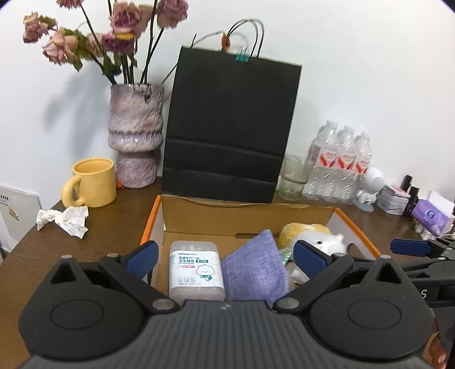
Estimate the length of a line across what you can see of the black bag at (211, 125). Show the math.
Actual size ≈ 25.3 cm
Endpoints: (168, 118), (288, 138)
Size in the image = √((288 − 168)² + (138 − 118)²) = 122 px
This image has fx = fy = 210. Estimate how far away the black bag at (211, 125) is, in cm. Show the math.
Depth = focal length × actual size ÷ size in the image = 210 × 25.3 ÷ 122 = 43.5 cm
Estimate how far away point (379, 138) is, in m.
0.545
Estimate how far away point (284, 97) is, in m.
0.393
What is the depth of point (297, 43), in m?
0.431
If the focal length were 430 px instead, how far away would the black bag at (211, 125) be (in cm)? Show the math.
Depth = focal length × actual size ÷ size in the image = 430 × 25.3 ÷ 122 = 89.2 cm
